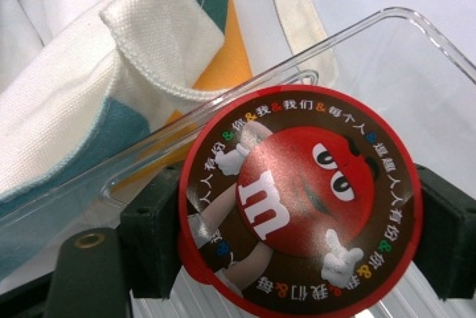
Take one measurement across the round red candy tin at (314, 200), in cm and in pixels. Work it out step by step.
True size ≈ 6.6 cm
Edge pixels: (180, 200), (421, 200)
Size in the image = 421 − 180 = 241 px
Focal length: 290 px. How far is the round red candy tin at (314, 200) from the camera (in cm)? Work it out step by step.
Distance = focal length × true size ÷ size in the image = 290 × 6.6 ÷ 241 = 7.9 cm
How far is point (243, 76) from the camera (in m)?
0.164
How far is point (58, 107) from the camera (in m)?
0.096
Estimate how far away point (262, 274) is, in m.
0.072
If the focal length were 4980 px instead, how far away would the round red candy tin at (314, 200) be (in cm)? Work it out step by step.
Distance = focal length × true size ÷ size in the image = 4980 × 6.6 ÷ 241 = 136.4 cm
